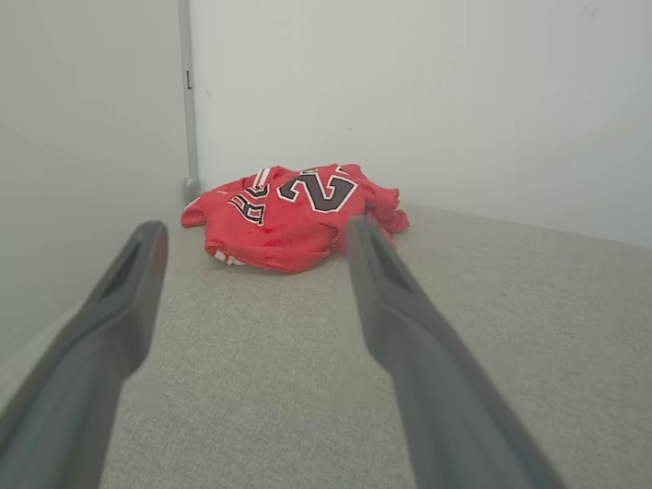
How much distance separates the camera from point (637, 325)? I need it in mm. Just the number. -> 381
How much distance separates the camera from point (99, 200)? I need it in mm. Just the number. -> 712
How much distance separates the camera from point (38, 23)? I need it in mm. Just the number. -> 525
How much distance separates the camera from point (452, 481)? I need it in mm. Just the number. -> 61
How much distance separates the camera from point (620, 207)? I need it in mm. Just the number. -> 708
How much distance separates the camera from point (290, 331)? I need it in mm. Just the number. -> 356
